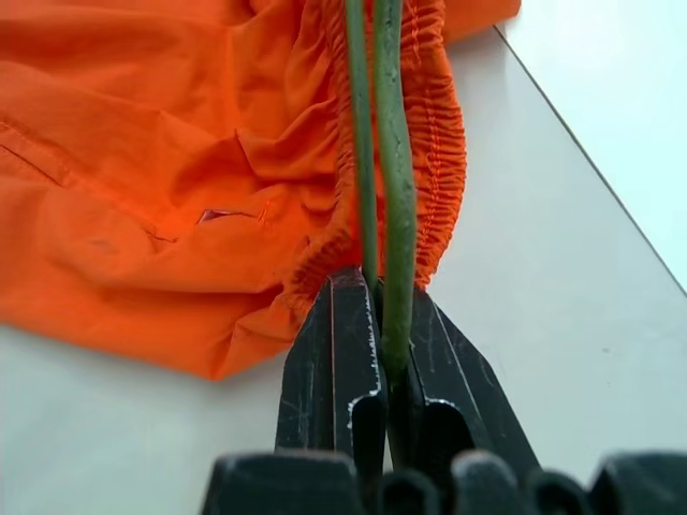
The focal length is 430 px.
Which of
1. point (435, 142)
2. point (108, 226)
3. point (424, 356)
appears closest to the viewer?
point (424, 356)

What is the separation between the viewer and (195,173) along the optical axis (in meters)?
0.162

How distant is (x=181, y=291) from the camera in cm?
13.7

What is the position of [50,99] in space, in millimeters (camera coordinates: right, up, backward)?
(-108, 60, -158)

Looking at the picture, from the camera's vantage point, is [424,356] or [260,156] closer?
[424,356]

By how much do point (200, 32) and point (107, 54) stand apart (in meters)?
0.038

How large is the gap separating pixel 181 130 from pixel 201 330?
0.081 m

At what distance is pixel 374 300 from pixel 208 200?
0.339ft

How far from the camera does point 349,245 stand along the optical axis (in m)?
0.097

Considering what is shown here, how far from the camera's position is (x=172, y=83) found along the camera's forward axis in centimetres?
17.4

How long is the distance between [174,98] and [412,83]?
11.4 cm

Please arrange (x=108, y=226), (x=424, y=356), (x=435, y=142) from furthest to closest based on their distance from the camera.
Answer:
(x=108, y=226), (x=435, y=142), (x=424, y=356)

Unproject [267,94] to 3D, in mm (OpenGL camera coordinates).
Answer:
(-29, 67, -173)

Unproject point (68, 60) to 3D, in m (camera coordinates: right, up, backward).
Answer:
(-0.110, 0.080, -0.171)

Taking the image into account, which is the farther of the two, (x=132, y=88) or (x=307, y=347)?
(x=132, y=88)

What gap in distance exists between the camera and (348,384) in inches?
2.31

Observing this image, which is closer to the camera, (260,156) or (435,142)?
(435,142)

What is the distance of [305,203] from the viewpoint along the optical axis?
0.145m

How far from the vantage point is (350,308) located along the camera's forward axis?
71 millimetres

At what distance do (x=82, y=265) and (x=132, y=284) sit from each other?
0.019 meters

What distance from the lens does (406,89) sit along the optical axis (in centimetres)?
10.2

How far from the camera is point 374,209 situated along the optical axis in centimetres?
9.0

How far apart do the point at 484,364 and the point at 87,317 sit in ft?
0.417
